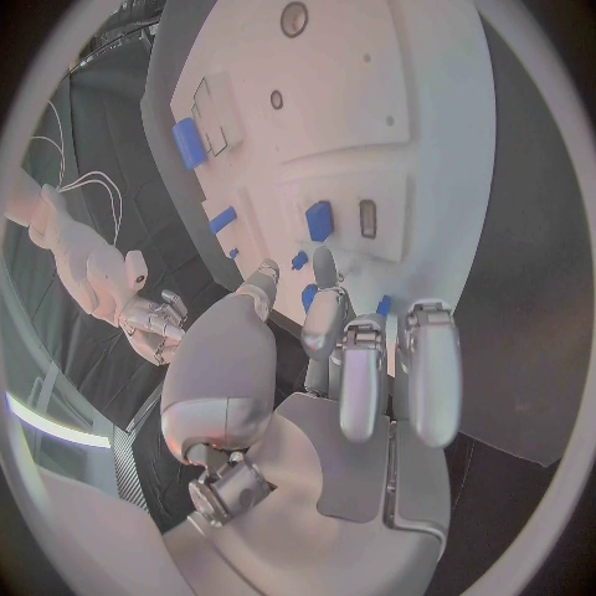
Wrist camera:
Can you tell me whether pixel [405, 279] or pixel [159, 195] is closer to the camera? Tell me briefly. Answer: It's pixel [405, 279].
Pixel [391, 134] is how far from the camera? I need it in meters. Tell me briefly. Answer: Its depth is about 0.068 m.
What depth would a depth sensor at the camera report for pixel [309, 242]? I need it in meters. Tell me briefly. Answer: Its depth is about 0.178 m.
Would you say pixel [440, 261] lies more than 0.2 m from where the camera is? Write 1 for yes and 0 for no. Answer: 0
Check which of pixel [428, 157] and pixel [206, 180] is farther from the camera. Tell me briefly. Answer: Pixel [206, 180], by depth.
